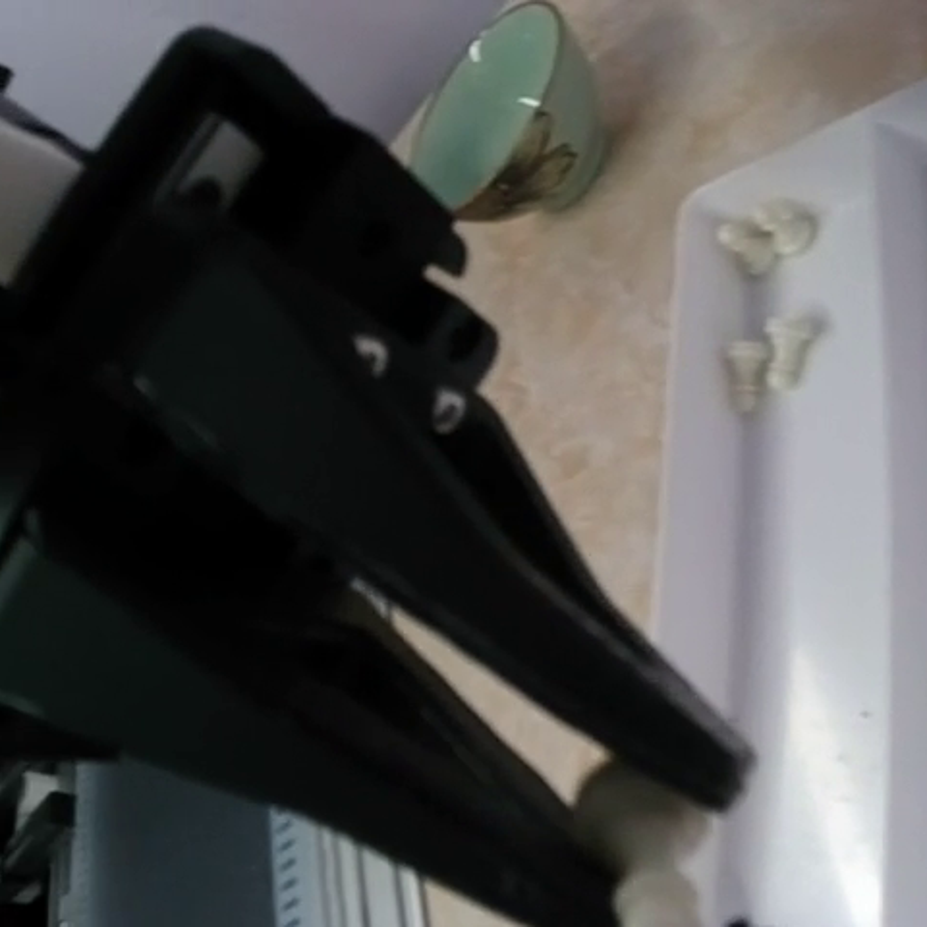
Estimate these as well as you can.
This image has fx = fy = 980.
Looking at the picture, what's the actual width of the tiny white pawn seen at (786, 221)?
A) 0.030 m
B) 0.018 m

B

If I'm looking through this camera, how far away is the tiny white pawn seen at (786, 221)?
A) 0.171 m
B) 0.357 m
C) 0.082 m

B

